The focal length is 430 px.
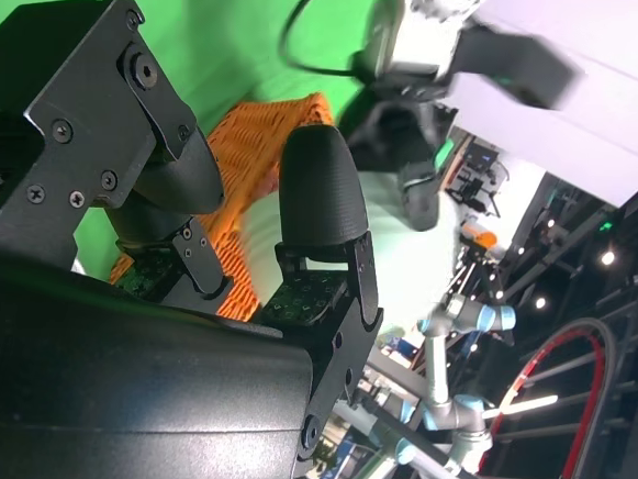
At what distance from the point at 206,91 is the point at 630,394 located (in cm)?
403.1

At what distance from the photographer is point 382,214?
35.4cm

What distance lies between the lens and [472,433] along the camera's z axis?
156.1 cm

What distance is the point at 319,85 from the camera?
2.017 ft

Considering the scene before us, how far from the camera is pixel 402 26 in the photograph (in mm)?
305

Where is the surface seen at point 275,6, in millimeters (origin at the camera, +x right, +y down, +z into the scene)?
(-43, -230, 423)

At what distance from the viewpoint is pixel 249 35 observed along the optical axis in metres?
0.412

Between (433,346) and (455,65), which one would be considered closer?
(455,65)

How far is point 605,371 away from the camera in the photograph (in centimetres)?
342.2

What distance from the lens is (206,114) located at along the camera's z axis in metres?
0.419

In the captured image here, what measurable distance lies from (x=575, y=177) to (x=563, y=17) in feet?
3.060

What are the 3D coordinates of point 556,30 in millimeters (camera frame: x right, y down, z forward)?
(1200, -1059, 2130)

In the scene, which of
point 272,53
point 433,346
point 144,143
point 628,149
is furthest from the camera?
point 628,149

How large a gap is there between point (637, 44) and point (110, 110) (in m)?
2.629

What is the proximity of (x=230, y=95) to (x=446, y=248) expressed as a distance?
0.262 meters

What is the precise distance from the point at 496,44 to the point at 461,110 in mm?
2554

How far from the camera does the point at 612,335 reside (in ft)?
11.852

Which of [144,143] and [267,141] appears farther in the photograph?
[267,141]

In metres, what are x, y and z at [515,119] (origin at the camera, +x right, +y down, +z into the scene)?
(1.175, -0.719, 2.524)

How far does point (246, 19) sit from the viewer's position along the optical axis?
0.394 meters

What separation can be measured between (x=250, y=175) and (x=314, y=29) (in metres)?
0.244

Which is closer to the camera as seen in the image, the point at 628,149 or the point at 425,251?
the point at 425,251

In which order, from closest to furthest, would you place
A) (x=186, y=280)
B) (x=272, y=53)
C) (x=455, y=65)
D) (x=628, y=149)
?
(x=186, y=280) < (x=455, y=65) < (x=272, y=53) < (x=628, y=149)
